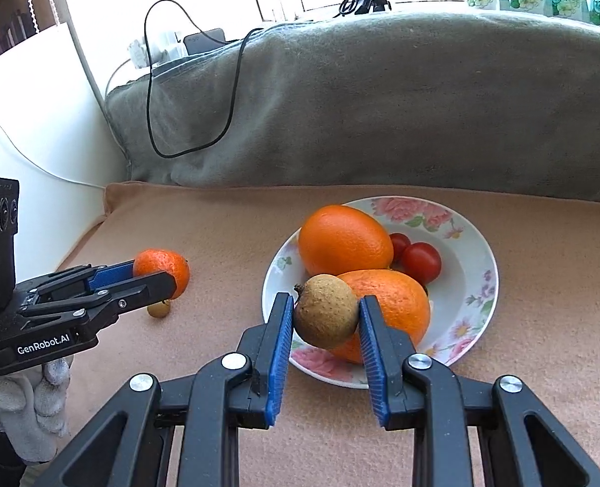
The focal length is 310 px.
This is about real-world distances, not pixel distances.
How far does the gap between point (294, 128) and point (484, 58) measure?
0.190 metres

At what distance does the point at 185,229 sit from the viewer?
1.278ft

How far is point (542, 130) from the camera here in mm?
191

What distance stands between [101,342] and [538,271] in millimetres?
440

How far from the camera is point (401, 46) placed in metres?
0.200

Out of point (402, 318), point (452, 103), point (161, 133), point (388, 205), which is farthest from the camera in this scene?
point (161, 133)

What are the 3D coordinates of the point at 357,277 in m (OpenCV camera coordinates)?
(0.033, 0.019, 0.172)

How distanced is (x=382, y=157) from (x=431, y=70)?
0.104 m

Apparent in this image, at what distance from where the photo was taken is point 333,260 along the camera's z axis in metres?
0.216

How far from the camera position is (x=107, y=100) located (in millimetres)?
423

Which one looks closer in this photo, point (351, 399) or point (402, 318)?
point (402, 318)

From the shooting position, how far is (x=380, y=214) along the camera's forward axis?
0.902 ft

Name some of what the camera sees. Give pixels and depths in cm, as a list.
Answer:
- plate (475,289): 19.0 cm
- small brown fruit (325,317): 11.0 cm

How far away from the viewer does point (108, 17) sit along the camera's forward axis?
14.99 inches

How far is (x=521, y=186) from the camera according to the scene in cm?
24.2

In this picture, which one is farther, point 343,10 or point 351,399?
point 343,10

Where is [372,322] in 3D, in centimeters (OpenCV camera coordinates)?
(2.4, 2.7, 10.0)

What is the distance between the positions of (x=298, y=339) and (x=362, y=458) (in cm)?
9.6
